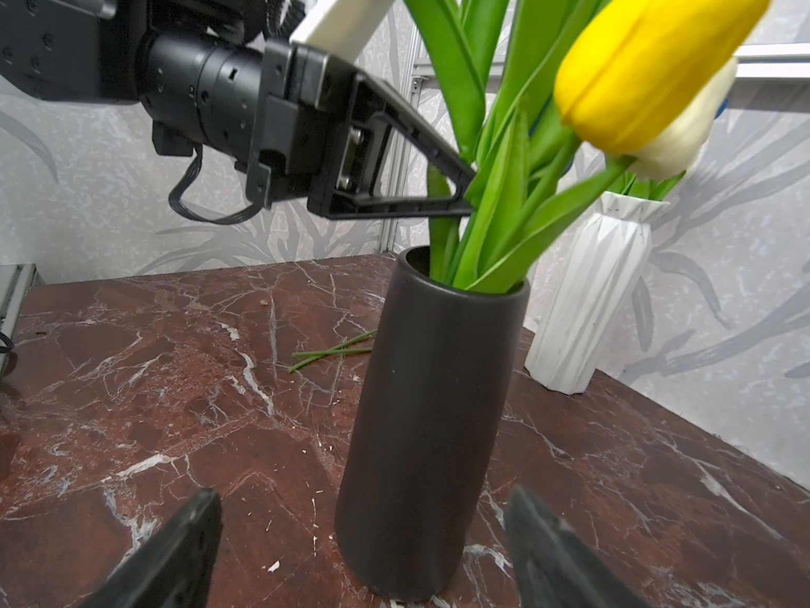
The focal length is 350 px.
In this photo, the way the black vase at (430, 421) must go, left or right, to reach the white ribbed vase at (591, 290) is right.
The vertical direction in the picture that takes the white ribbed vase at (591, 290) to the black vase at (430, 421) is down.
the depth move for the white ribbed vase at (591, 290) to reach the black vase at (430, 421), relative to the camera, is closer
